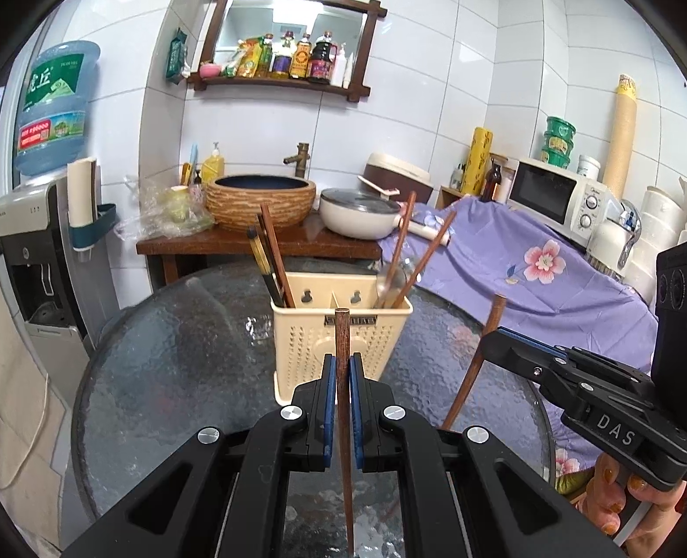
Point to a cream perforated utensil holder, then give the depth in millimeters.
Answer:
(304,351), 267 millimeters

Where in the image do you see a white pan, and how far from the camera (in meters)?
[362,216], 0.808 meters

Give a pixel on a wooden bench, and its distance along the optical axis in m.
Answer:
[206,243], 0.707 m

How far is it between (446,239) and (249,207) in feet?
2.00

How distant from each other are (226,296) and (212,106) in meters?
0.90

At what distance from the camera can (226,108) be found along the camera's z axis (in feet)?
2.90

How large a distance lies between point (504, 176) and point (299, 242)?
37.15 inches

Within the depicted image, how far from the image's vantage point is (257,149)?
1013 mm

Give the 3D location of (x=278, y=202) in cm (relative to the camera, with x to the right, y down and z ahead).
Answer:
(-18.9, -22.3, 74.7)

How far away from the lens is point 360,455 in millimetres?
64

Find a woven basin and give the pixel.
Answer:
(261, 203)

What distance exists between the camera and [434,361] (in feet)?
1.41

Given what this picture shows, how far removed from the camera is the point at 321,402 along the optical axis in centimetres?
8.5

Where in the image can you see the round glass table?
[178,369]

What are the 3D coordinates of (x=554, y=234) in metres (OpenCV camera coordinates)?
(0.765, -0.173, 0.746)

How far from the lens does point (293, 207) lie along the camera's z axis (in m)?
0.80

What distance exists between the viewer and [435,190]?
1317 millimetres

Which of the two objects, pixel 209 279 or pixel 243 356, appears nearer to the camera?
pixel 243 356

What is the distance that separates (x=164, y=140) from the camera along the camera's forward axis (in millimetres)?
727

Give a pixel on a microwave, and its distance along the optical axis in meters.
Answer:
(560,198), 0.735 meters

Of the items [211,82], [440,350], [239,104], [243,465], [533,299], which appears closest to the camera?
[243,465]

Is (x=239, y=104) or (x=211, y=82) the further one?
(x=239, y=104)

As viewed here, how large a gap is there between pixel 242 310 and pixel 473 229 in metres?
0.94
